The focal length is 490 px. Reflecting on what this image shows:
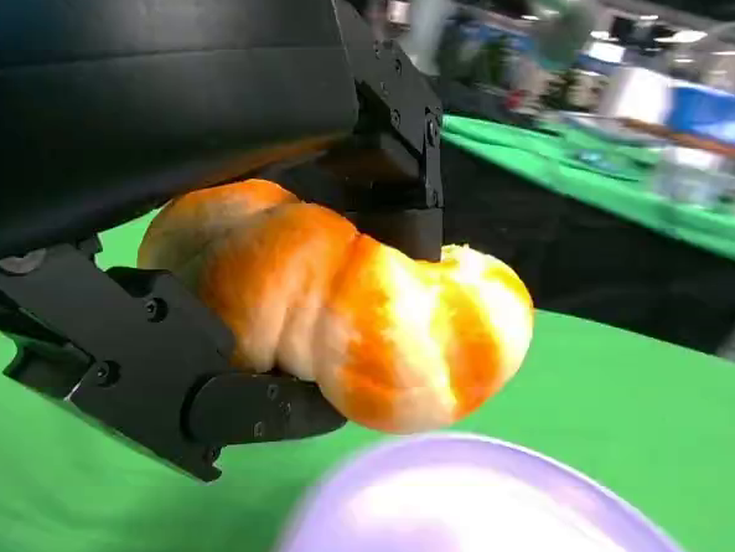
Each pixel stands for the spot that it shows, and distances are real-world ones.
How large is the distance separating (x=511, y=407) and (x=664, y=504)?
10.1 cm

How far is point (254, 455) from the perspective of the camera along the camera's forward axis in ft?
0.805

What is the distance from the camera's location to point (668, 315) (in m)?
0.800

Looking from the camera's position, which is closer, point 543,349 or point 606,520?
point 606,520

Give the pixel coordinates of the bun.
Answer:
(361, 311)

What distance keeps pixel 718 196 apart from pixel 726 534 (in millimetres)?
662

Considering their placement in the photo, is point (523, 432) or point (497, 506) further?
point (523, 432)

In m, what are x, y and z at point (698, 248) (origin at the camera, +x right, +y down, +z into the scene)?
(0.511, -0.042, 0.747)

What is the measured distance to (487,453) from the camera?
25.4cm

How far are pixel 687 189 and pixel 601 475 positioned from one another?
0.627 metres

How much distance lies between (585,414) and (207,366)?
12.89 inches

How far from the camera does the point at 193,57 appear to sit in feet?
0.204

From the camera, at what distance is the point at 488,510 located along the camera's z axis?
0.778 feet

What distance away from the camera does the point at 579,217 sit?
78.2 centimetres

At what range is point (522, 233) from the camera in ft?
2.703

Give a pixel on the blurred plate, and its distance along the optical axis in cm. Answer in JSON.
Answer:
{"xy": [485, 504], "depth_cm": 23.9}

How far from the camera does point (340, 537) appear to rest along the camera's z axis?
0.206 metres

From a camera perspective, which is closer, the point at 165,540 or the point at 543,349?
the point at 165,540

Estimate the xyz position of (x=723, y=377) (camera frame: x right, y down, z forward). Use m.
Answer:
(0.332, 0.095, 0.452)
